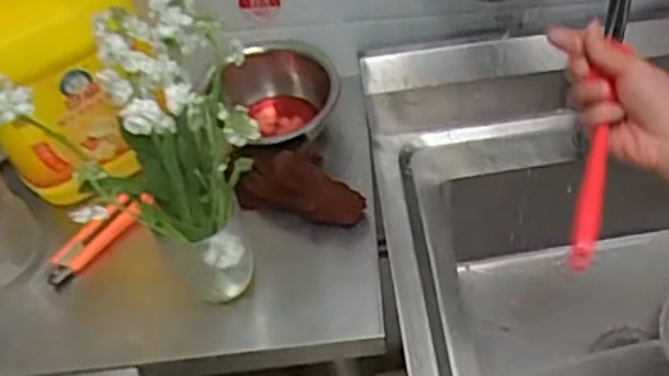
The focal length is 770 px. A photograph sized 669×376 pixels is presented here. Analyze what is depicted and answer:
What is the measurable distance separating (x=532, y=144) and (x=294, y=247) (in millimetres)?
335

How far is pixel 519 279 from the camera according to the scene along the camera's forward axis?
1041 mm

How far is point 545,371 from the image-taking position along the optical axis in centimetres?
91.1

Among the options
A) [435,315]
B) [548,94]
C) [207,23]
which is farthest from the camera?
[548,94]

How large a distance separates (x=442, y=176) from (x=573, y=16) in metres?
0.277

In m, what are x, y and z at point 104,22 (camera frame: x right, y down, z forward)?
(-0.202, -0.148, 0.735)

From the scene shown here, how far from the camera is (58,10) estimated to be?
0.837 m

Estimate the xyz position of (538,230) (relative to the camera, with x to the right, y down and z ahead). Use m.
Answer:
(0.279, 0.058, 1.032)

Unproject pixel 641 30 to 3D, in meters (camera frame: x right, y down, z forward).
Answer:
(0.365, -0.190, 0.887)

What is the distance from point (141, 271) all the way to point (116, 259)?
0.100 feet

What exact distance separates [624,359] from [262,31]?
0.594 meters

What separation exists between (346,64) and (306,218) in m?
0.227

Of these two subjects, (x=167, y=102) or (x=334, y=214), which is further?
(x=334, y=214)

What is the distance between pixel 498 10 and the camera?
3.080 ft

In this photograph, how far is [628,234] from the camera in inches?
40.10

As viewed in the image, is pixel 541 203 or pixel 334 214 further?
pixel 541 203

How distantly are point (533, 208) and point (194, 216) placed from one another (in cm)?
44.7

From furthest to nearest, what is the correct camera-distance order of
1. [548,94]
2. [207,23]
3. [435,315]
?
[548,94], [435,315], [207,23]

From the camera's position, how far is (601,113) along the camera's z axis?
0.593 metres

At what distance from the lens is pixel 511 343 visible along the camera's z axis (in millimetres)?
976

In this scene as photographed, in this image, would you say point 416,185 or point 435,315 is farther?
point 416,185

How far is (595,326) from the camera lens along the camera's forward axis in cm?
98.4

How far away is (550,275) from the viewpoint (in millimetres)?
1042
